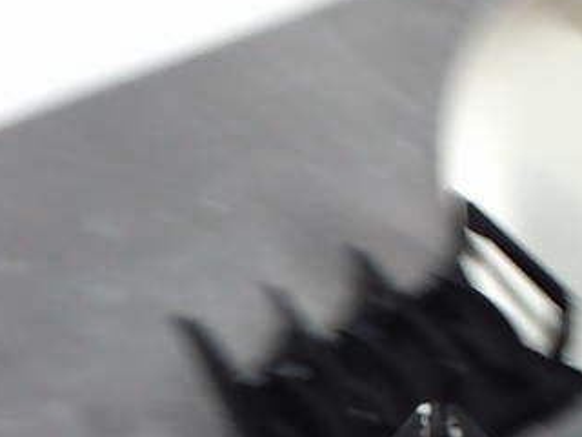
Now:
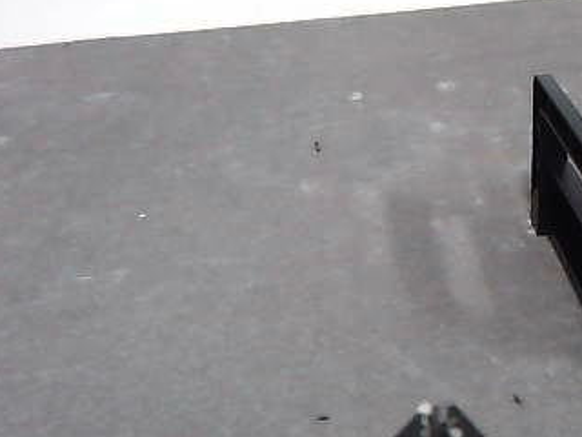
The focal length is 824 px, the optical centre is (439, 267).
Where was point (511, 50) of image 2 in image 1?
[158, 157]
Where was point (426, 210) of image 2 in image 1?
[124, 422]
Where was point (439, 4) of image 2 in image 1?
[68, 94]
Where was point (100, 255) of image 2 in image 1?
out of view
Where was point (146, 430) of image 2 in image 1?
out of view
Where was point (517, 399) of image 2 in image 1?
out of view
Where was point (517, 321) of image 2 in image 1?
out of view
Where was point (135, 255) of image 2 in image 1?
out of view
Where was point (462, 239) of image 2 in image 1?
out of view
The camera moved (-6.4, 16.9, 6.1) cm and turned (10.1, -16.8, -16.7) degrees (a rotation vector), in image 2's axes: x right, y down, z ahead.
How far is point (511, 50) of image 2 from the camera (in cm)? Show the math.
In image 1: (158, 157)
Lens distortion: small
With the camera's turn undone = (158, 157) rotated by (-10.1, 16.8, 16.7) degrees = (429, 266)
Shift in y = 266 - 50 = 216 px
Pixels from centre = 266 - 267 = -1 px
Depth = (focal length * move down - pixels from centre * move ahead) / shift = (824 * 16.9 - (-1) * 6.1) / 216 = (13925.6 - (-6.1)) / 216 = 13931.7 / 216 = 64.5 cm
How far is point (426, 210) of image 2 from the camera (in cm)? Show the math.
In image 1: (124, 422)
Lens distortion: small
With the camera's turn undone = (124, 422) rotated by (-10.1, 16.8, 16.7) degrees = (320, 499)
Shift in y = 499 - 210 = 289 px
Pixels from centre = 499 - 267 = 232 px
Depth = (focal length * move down - pixels from centre * move ahead) / shift = (824 * 16.9 - 232 * 6.1) / 289 = (13925.6 - 1415.2) / 289 = 12510.4 / 289 = 43.3 cm
